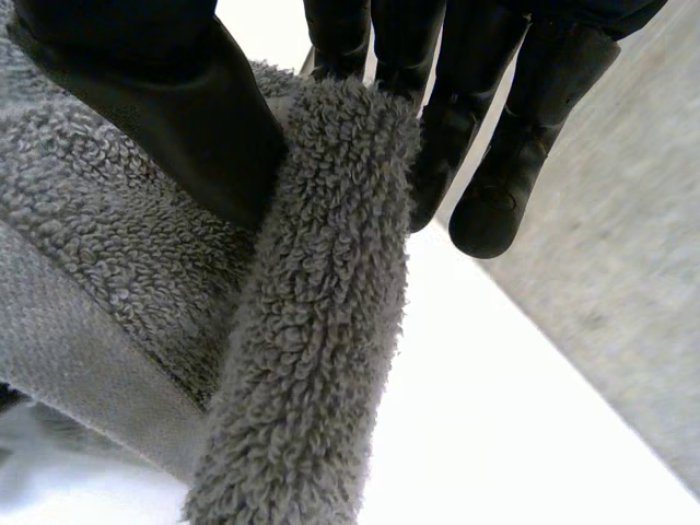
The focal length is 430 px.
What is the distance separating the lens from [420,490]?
33.9cm

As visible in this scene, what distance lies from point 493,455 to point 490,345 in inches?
6.75

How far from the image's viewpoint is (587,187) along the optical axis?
60.1cm

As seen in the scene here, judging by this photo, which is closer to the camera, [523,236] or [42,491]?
[42,491]

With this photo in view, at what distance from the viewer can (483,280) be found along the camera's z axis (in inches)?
27.21

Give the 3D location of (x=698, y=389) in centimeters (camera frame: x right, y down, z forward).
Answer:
(44.0, 16.4, 53.3)

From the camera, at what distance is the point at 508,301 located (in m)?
0.682

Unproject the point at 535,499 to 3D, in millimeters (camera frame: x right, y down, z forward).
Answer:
(174, 221, 392)

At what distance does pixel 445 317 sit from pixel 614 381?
272 mm

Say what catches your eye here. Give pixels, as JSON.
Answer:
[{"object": "towel", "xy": [317, 317]}]

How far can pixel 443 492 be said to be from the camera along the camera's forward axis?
348 mm

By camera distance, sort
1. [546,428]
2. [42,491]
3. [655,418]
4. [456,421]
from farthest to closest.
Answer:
1. [655,418]
2. [546,428]
3. [456,421]
4. [42,491]

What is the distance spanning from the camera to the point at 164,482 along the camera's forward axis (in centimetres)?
25.6

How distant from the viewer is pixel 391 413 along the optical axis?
38.3 centimetres

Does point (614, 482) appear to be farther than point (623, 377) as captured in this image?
No

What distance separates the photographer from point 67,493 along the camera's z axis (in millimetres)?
230

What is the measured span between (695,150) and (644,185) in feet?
0.205

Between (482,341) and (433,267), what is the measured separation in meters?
0.134
